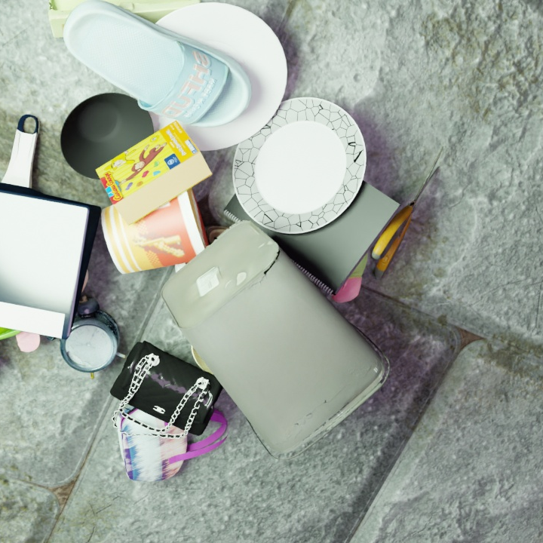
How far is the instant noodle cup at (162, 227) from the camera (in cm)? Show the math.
Edges: (106, 244), (203, 224)
Physical size across the line of sight ≈ 13.5 cm
Apparent size = √((203 - 106)² + (244 - 224)²) = 99 px
Focal length ≈ 690 px
Depth = focal length · physical size / apparent size = 690 · 13.5 / 99 = 94.1 cm
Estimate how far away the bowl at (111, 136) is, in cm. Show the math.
Edges: (65, 159), (137, 101)
Physical size across the line of sight ≈ 12.2 cm
Apparent size = √((137 - 65)² + (159 - 101)²) = 92 px
Depth = focal length · physical size / apparent size = 690 · 12.2 / 92 = 91.5 cm
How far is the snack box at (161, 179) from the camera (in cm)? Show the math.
Edges: (110, 200), (197, 146)
Physical size across the line of sight ≈ 13.3 cm
Apparent size = √((197 - 110)² + (200 - 146)²) = 102 px
Depth = focal length · physical size / apparent size = 690 · 13.3 / 102 = 90.0 cm
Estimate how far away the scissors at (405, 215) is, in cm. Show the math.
Edges: (442, 146), (377, 277)
Physical size across the line of sight ≈ 20.8 cm
Apparent size = √((442 - 377)² + (277 - 146)²) = 146 px
Depth = focal length · physical size / apparent size = 690 · 20.8 / 146 = 98.3 cm
